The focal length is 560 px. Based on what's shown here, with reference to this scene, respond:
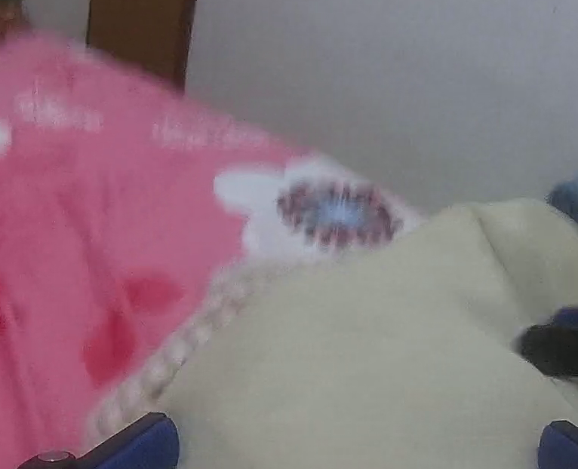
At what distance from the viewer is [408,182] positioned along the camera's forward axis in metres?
1.384

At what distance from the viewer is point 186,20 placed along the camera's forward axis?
1.797m

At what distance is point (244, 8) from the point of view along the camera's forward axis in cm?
162.3

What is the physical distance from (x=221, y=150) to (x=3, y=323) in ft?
1.140

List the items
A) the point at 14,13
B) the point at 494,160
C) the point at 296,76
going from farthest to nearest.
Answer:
the point at 296,76
the point at 494,160
the point at 14,13

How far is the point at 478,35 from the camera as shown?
3.868 ft

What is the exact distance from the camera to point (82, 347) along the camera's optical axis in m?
0.309

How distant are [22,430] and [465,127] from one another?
1.188m

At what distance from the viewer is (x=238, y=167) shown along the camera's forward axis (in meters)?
0.579

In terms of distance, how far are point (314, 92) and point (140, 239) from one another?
46.50 inches

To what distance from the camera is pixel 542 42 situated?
108.5cm

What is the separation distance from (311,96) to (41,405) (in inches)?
53.51

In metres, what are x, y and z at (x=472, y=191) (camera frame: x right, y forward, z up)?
(0.422, 1.273, 0.104)

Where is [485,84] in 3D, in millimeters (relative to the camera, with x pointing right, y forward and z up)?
(429, 1194, 344)

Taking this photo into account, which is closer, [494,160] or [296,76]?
[494,160]

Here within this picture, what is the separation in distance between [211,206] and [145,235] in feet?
0.265

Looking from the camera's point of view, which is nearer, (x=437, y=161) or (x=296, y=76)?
(x=437, y=161)

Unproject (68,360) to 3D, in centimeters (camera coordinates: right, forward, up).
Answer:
(-12.5, 29.8, -6.7)

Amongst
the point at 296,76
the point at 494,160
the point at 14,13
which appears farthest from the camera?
the point at 296,76

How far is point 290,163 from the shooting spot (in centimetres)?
61.4

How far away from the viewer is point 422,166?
1348 mm

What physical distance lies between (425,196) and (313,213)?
90.8 cm
